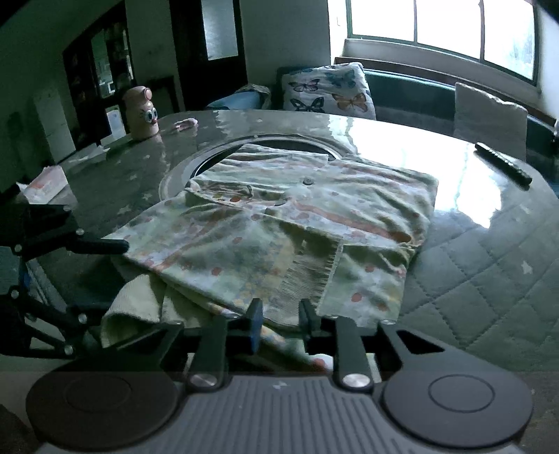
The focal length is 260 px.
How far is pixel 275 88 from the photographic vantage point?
5.824 feet

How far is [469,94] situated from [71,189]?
207.2 cm

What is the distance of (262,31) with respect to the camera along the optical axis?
5.440 ft

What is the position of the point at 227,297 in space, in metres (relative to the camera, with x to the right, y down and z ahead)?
(-0.039, 0.042, 0.192)

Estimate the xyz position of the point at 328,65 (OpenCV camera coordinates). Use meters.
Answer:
(0.394, -1.401, 1.689)

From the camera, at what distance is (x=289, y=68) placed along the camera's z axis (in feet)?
5.943

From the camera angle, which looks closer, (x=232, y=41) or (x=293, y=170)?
(x=293, y=170)

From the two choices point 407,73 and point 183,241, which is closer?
point 183,241

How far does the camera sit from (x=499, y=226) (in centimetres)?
25.3

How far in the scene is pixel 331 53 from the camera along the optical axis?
163.3cm

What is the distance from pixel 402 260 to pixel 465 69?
2644 millimetres

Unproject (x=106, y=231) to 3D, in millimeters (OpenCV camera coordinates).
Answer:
(-238, -14, 302)

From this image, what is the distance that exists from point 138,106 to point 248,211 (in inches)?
22.15

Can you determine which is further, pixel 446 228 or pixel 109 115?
pixel 109 115

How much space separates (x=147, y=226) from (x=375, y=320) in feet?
0.836

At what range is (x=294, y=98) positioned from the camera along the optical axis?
154.8cm

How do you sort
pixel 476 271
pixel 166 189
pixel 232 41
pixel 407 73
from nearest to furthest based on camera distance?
pixel 476 271 → pixel 166 189 → pixel 407 73 → pixel 232 41

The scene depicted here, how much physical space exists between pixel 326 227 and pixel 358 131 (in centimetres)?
36.2

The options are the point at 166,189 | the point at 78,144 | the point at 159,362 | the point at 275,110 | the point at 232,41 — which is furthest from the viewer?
the point at 78,144

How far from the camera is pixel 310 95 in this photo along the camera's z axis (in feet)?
4.978

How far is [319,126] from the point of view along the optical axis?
0.540 metres

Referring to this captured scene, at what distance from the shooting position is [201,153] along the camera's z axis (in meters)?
0.469

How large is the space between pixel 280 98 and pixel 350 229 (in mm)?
1799
